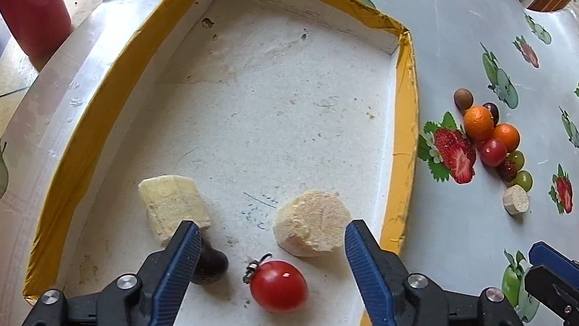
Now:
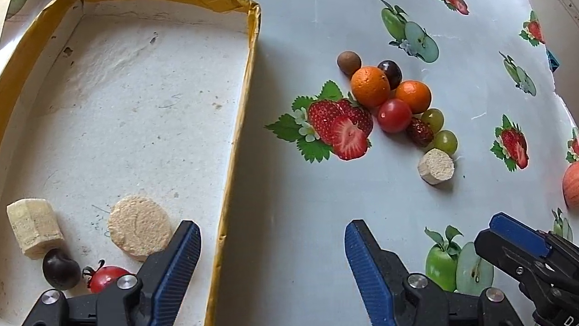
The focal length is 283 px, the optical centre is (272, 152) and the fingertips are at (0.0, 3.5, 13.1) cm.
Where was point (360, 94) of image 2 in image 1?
[473, 128]
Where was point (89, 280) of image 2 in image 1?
[250, 275]
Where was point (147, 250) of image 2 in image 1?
[331, 246]
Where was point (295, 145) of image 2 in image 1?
[427, 164]
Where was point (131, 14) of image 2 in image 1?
[279, 3]
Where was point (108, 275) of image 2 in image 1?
[274, 271]
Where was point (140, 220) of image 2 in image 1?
[325, 215]
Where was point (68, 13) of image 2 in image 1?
out of view
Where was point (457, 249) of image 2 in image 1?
[522, 271]
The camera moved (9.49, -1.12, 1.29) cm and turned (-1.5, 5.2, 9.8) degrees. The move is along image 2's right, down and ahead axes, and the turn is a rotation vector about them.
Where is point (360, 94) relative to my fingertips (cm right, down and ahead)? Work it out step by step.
Match in image 1: (473, 128)
Lens distortion: too large to triangulate
Depth by eye: about 22.9 cm
Right of the camera: about 7.5 cm
Down from the camera: about -5.0 cm
From the fingertips = (right, down, depth) - fingertips = (7.5, -5.0, 22.9) - (0.0, 3.5, 13.1) = (7.5, -8.5, 9.8) cm
Between the fingers? no
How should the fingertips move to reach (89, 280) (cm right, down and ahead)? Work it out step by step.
Match in image 1: (250, 275)
Lens distortion: too large to triangulate
Depth by eye: about 12.9 cm
Right of the camera: about -10.8 cm
Down from the camera: about 7.6 cm
From the fingertips = (right, down, depth) - fingertips = (-10.8, 7.6, 12.9) - (0.0, 3.5, 13.1) = (-10.8, 4.1, -0.2) cm
Between the fingers? no
